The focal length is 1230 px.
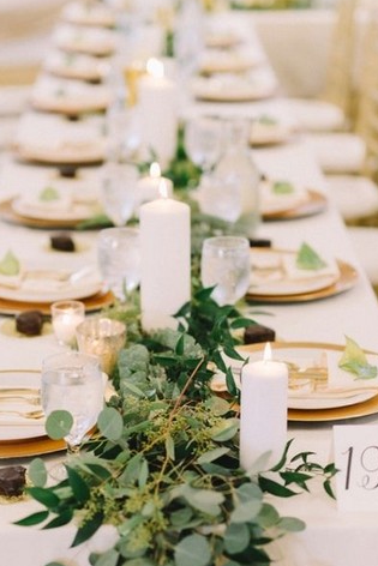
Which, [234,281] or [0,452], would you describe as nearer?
[0,452]

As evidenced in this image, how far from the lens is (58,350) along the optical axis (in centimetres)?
188

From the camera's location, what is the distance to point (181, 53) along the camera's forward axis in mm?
4195

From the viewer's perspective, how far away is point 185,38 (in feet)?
13.9

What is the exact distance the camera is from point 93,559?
128 centimetres

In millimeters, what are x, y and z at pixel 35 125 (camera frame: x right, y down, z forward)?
(-444, -454, 3586)

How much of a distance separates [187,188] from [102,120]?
103cm

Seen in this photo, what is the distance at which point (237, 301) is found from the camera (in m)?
1.94

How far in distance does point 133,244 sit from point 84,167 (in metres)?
1.15

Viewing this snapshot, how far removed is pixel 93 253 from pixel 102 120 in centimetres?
127

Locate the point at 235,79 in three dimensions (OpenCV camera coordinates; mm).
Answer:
(157, -681, 4199)

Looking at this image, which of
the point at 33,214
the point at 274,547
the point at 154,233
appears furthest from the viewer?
the point at 33,214

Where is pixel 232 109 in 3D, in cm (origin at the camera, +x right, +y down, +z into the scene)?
(13, -54, 390)

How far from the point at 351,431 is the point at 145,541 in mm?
302

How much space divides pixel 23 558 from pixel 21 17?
25.2 ft

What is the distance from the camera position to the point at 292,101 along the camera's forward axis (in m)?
5.21

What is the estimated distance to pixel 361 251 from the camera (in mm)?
3227

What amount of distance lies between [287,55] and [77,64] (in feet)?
6.44

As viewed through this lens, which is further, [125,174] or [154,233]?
[125,174]

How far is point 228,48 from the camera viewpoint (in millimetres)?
4894

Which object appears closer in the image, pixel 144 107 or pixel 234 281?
pixel 234 281

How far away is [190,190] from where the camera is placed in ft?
8.52

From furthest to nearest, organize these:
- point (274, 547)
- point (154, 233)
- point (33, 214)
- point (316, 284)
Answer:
point (33, 214) > point (316, 284) > point (154, 233) > point (274, 547)
